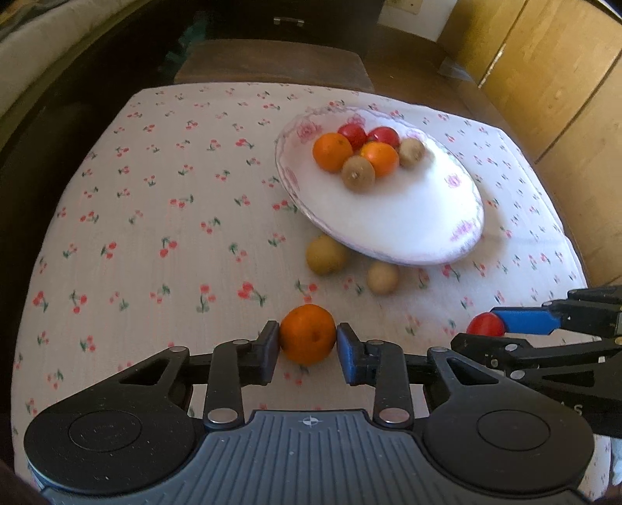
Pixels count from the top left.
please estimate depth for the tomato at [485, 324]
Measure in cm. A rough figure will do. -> 17 cm
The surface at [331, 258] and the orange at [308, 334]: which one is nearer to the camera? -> the orange at [308, 334]
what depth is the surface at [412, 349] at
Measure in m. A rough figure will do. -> 0.19 m
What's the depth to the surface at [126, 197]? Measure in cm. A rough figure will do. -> 20 cm
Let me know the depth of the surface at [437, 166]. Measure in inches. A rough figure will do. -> 10 in
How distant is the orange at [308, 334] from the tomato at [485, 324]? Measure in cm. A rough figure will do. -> 12 cm
